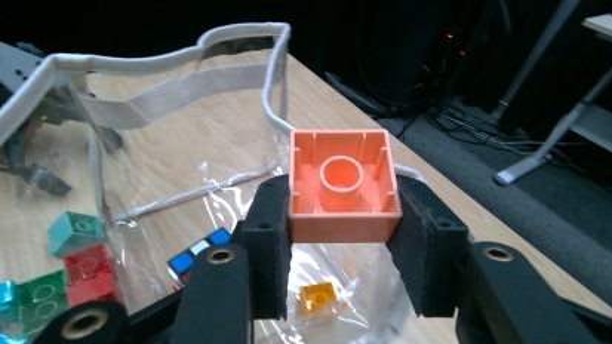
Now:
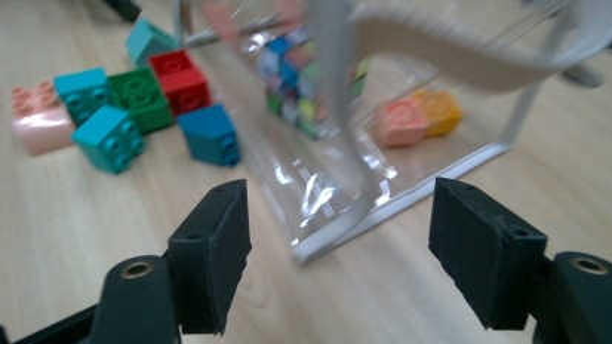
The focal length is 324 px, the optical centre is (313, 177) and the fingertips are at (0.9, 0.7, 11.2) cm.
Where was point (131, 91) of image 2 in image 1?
[40, 298]
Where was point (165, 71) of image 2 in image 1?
[77, 275]
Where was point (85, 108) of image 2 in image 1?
out of view
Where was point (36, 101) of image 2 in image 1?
out of view
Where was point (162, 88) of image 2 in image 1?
[70, 297]
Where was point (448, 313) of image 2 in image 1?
out of view
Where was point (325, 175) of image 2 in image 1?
out of view
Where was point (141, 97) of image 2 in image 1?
[48, 305]
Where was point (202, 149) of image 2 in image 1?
out of view
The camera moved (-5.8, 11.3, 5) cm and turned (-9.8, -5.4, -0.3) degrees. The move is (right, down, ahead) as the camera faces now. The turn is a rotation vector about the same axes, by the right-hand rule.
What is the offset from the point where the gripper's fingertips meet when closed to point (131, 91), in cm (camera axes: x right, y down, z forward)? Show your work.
Match in image 1: (40, 298)
Lens distortion: small
With the camera's turn undone = (40, 298) rotated by (9.8, 5.4, 0.3) degrees = (98, 231)
Shift in y = 231 − 91 = 140 px
Pixels from centre = 231 − 177 = 54 px
Depth = (focal length × move down − pixels from centre × move ahead) ÷ shift = (324 × 11.3 − 54 × 5) ÷ 140 = (3661.2 − 270) ÷ 140 = 3391.2 ÷ 140 = 24.2 cm
Right of the camera ≈ -13.8 cm
Down from the camera ≈ -6.5 cm
Offset = (right, down, depth) − fingertips = (-13.8, -6.5, 24.2) − (0.9, 0.7, 11.2) = (-14.7, -7.2, 13.0) cm
Is that point where the fingertips would close? no
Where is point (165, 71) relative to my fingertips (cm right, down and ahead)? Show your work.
Match in image 1: (77, 275)
Lens distortion: small
With the camera's turn undone = (77, 275) rotated by (9.8, 5.4, 0.3) degrees = (127, 212)
Shift in y = 212 − 71 = 141 px
Pixels from centre = 212 − 177 = 35 px
Depth = (focal length × move down − pixels from centre × move ahead) ÷ shift = (324 × 11.3 − 35 × 5) ÷ 141 = (3661.2 − 175) ÷ 141 = 3486.2 ÷ 141 = 24.7 cm
Right of the camera ≈ -11.4 cm
Down from the camera ≈ -8.2 cm
Offset = (right, down, depth) − fingertips = (-11.4, -8.2, 24.7) − (0.9, 0.7, 11.2) = (-12.3, -8.9, 13.5) cm
Is that point where the fingertips would close? no
